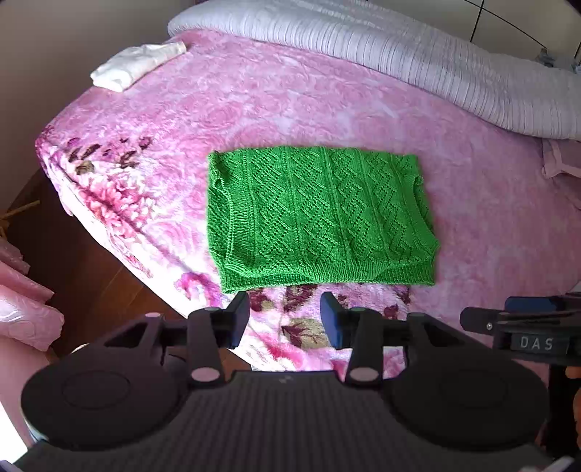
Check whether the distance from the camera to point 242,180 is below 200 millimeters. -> No.
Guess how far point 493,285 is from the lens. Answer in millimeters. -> Approximately 387 millimeters.
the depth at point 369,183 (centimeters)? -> Approximately 45.4 centimeters.
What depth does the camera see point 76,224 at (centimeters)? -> Approximately 100.1 centimeters.
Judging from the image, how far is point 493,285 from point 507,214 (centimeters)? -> Approximately 19.8 centimeters.
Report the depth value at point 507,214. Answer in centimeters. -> Approximately 46.1 centimeters.
